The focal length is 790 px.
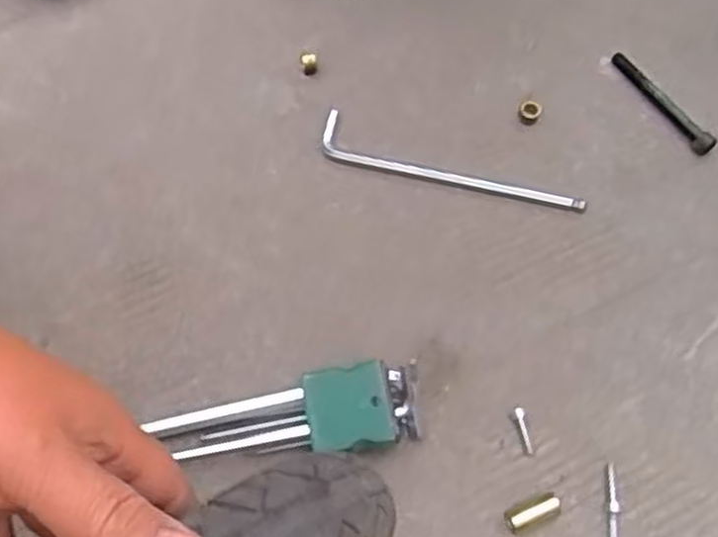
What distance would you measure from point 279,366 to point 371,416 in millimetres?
72

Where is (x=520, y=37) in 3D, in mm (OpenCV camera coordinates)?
(122, -175, 592)

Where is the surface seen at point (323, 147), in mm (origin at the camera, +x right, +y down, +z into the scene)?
(-25, -85, 552)

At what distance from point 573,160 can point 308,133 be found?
0.626 feet

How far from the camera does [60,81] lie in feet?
1.878

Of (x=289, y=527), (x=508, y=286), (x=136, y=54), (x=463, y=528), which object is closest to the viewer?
(x=289, y=527)

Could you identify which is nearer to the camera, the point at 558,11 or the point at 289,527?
the point at 289,527

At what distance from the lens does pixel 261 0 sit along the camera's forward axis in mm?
606

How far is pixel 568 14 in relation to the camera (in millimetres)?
606

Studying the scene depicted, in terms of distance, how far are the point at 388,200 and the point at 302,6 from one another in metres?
0.178

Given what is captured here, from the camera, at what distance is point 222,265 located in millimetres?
519

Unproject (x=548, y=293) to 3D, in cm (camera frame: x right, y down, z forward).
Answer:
(12.4, 1.6, 51.8)

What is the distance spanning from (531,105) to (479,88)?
0.132 feet

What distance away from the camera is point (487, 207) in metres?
0.543

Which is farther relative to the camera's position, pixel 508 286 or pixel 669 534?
pixel 508 286

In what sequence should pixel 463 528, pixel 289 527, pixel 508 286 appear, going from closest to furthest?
1. pixel 289 527
2. pixel 463 528
3. pixel 508 286

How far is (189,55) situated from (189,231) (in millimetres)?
149

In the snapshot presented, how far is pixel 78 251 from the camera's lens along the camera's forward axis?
0.517 m

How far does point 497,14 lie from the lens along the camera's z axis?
0.603m

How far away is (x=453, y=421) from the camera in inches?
18.99

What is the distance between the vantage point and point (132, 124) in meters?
0.559

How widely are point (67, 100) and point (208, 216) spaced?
144mm
